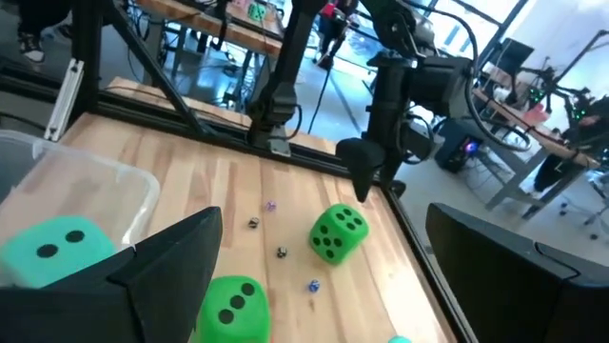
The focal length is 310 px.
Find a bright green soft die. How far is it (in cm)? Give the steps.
Location: (339, 232)
Endpoints: (317, 253), (358, 212)
Size in pixels = sqrt((358 - 317)^2 + (253 - 212)^2) = 58 px
True size ≈ 10.6 cm
Distance = focal length * true size / size in pixels = 310 * 10.6 / 58 = 56.7 cm
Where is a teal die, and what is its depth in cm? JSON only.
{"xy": [64, 244], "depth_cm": 32.1}
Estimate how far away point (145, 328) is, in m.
0.06
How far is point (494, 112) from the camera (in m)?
3.53
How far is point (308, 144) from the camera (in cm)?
89.4
